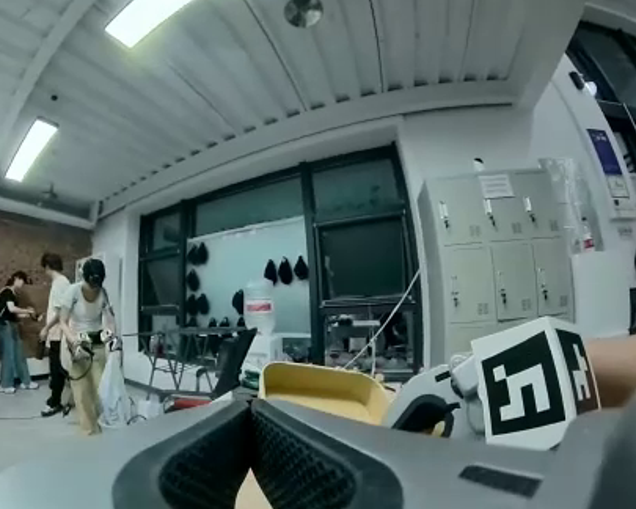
Input: Quick one: depth of the container @ <325, 387> (feet)?
Output: 1 foot
Input: Quick one: depth of the point at <261, 270> (feet)?
Output: 10 feet
Input: Quick one: depth of the point at <405, 242> (feet)?
Output: 9 feet
